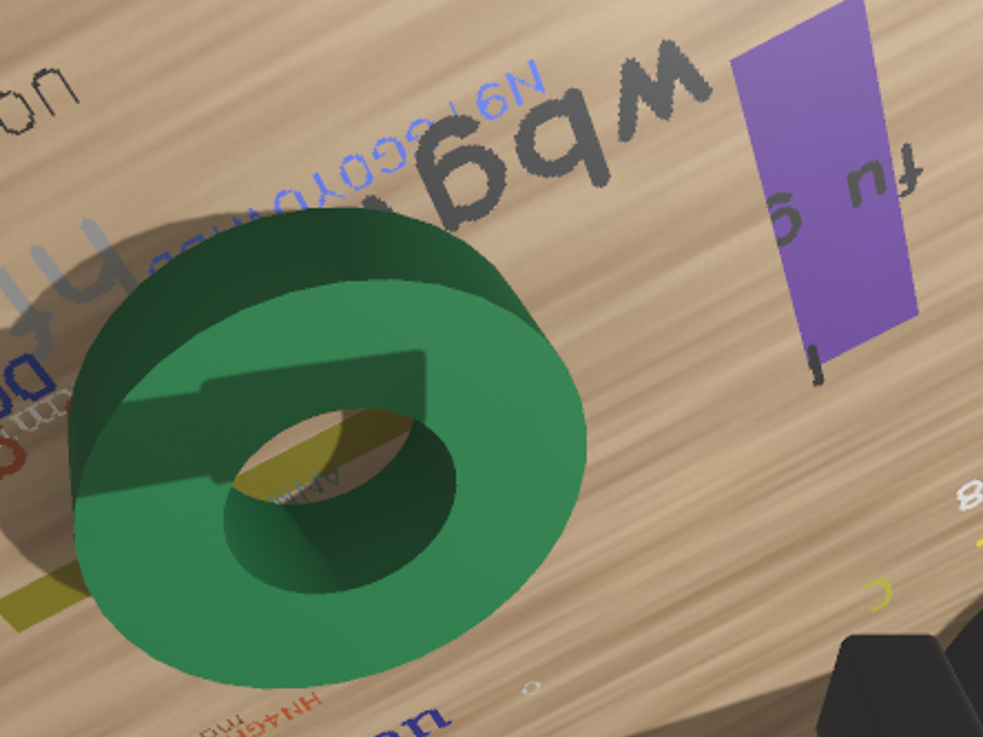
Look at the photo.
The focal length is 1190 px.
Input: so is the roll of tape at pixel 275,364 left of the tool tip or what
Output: yes
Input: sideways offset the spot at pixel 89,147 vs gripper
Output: 3.5 centimeters left
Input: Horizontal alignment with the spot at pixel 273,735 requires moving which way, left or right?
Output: left
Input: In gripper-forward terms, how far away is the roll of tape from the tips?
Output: 3.9 centimeters
